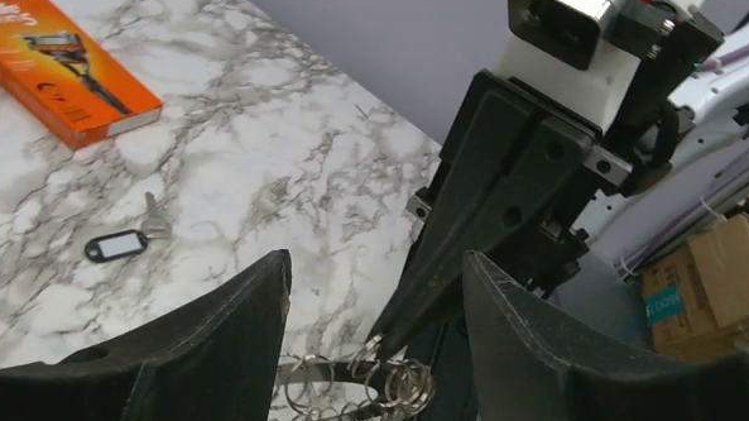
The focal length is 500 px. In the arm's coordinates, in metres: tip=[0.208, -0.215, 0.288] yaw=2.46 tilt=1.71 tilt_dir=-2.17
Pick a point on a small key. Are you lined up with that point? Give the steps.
Small key: pixel (155, 225)
Spot straight below the gripper: below the image
Offset right in the image ≈ -0.080 m
Offset up in the image ≈ 0.216 m
Image right, in the arm's axes = (cos(yaw), sin(yaw)) = (cos(2.46), sin(2.46)) = (-0.777, 0.630)
Image up, in the arm's axes = (-sin(yaw), cos(yaw)) = (-0.630, -0.777)
Move = offset right · image right + offset up · image up = -0.080 · (-0.777, 0.630) + 0.216 · (-0.630, -0.777) = (-0.074, -0.218) m
Target = tip + move = (0.208, -0.215) + (-0.074, -0.218) = (0.134, -0.433) m
Length of the move = √((-0.074)² + (-0.218)²) = 0.230 m
Lined up (within 0.02 m)? 0.230 ≥ 0.02, so no
